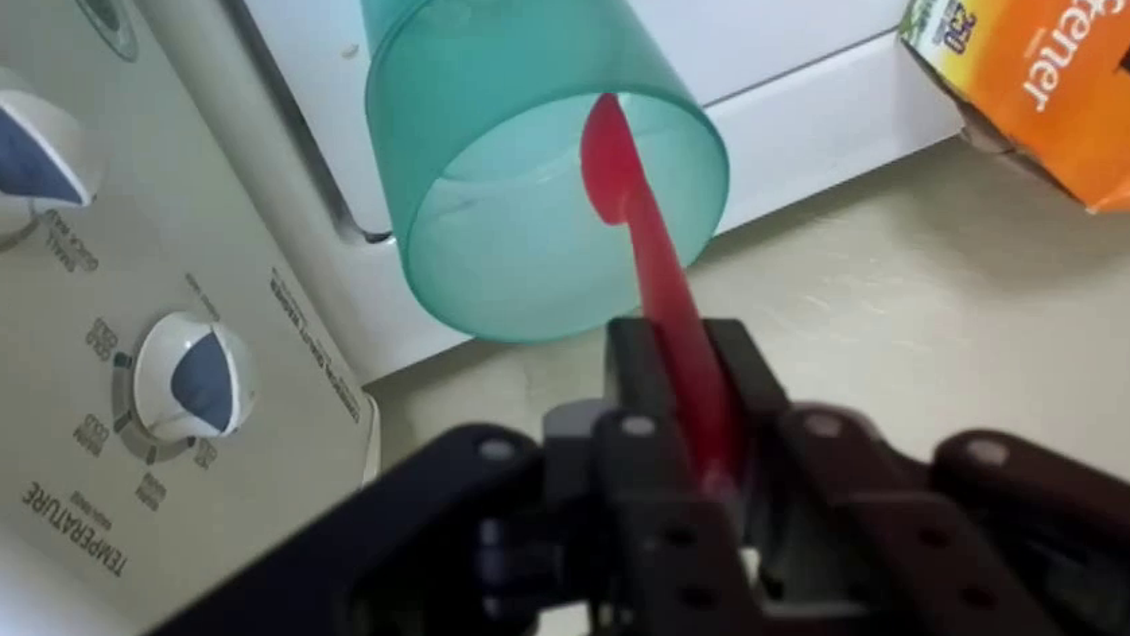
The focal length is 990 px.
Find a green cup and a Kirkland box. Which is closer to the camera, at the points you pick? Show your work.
Green cup: pixel (509, 35), depth ≈ 24.2 cm
Kirkland box: pixel (1125, 22), depth ≈ 33.9 cm
Depths: 24.2 < 33.9
Closer to the camera: green cup
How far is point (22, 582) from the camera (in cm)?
23.9
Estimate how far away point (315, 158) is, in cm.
39.1
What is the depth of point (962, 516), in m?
0.101
